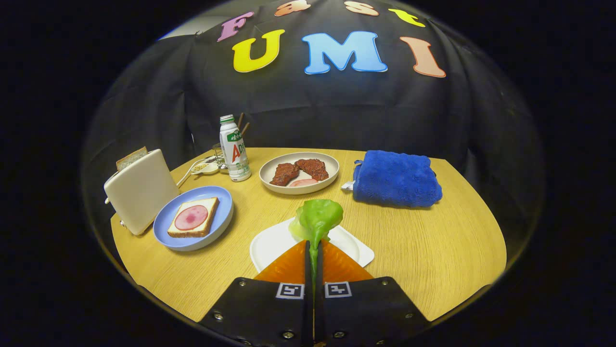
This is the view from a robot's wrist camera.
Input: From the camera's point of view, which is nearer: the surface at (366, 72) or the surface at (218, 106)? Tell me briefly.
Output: Closer: the surface at (366, 72)
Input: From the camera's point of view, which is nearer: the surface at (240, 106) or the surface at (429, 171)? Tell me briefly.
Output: Closer: the surface at (429, 171)
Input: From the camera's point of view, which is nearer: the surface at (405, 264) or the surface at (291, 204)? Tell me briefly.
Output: Closer: the surface at (405, 264)
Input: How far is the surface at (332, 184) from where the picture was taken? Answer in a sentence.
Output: It's 36.8 centimetres away.
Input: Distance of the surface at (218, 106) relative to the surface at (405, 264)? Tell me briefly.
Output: Looks like 101.6 centimetres.
